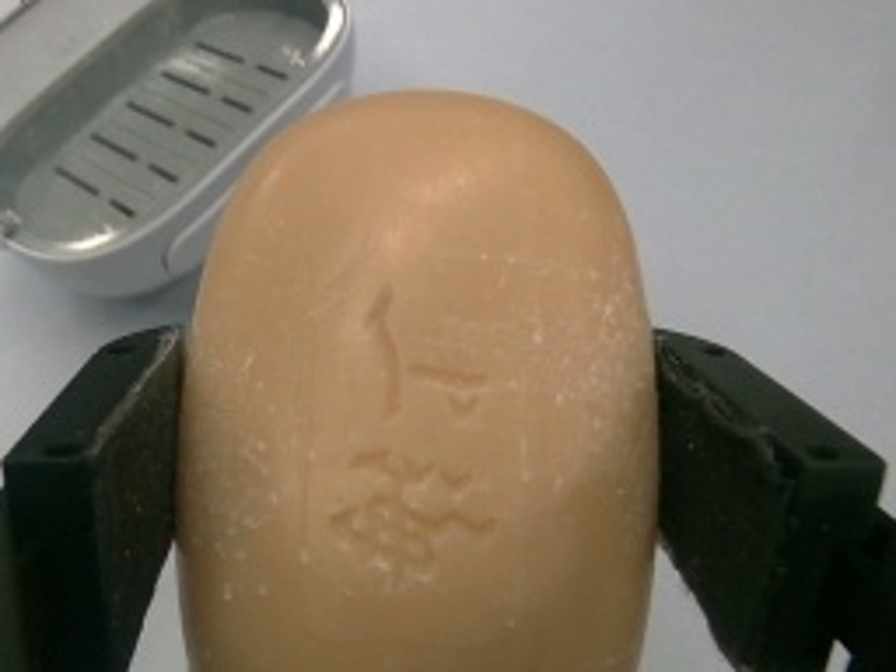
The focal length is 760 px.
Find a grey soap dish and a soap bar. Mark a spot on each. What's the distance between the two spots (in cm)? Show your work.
Grey soap dish: pixel (117, 103), depth ≈ 25.4 cm
Soap bar: pixel (418, 435), depth ≈ 8.2 cm
Offset in the image plane ≈ 13.6 cm
Depth offset = 25.4 − 8.2 = 17.2 cm
Straight-line distance = √(offset in the image plane² + depth offset²) = √(13.6² + 17.2²) = 21.9 cm
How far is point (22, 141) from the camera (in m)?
0.241
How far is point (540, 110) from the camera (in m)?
0.274
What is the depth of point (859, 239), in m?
0.249
